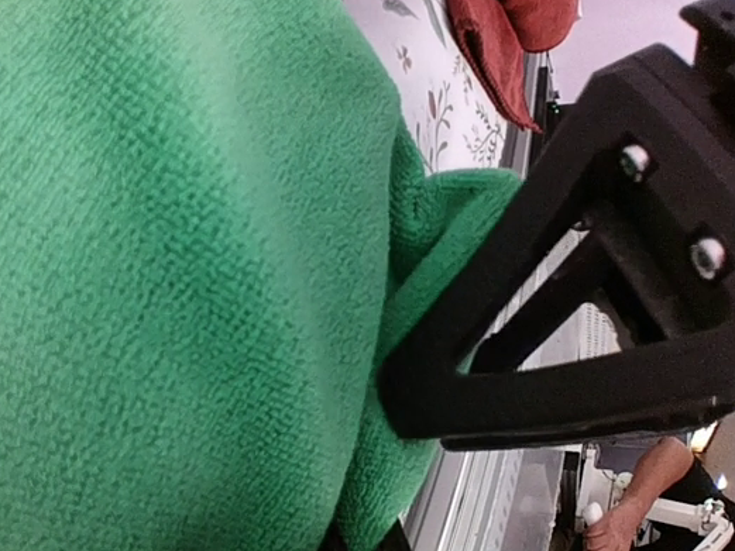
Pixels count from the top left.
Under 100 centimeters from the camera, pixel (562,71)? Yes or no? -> yes
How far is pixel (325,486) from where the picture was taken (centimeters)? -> approx. 7.3 centimeters
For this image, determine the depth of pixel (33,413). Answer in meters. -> approx. 0.042 meters
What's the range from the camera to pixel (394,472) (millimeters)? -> approx. 87 millimeters
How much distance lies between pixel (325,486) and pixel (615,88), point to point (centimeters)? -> approx. 8.9 centimeters
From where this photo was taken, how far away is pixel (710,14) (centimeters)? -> approx. 6.5 centimeters
